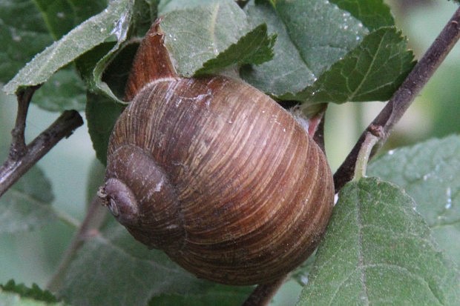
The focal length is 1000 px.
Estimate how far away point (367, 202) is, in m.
0.15
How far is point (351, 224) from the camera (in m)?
0.15
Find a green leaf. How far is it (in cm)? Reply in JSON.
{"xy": [363, 72], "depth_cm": 16.2}
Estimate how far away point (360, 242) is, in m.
0.15
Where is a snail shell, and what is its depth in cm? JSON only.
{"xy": [216, 175], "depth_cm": 14.3}
